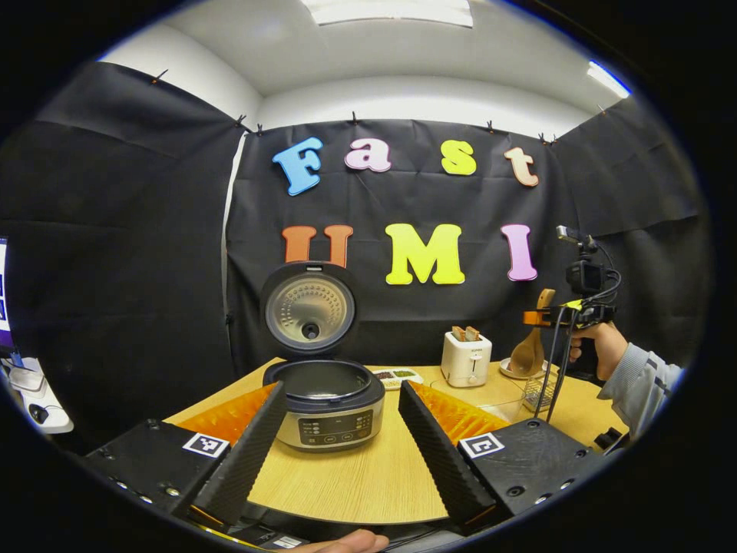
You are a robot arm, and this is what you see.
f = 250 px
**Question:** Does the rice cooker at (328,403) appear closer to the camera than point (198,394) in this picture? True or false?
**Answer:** true

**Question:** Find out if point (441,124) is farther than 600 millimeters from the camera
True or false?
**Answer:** true

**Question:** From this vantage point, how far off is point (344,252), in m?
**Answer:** approximately 1.032 meters

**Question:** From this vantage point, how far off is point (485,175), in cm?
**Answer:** approximately 100.3 centimeters

